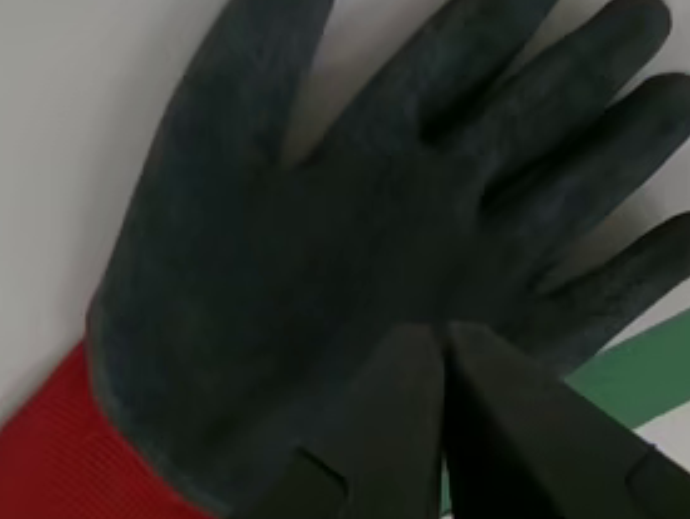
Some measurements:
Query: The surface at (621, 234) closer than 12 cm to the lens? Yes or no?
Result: no
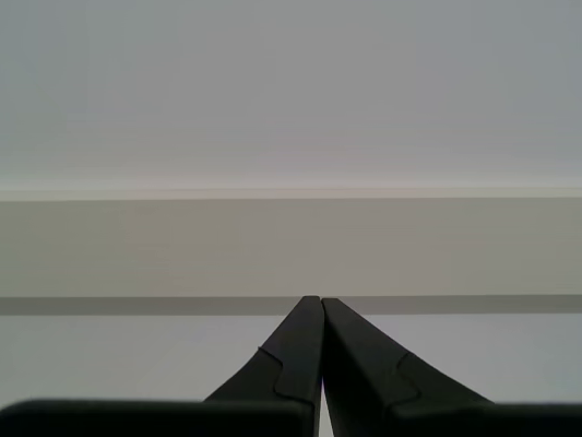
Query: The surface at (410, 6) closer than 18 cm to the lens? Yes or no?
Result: no
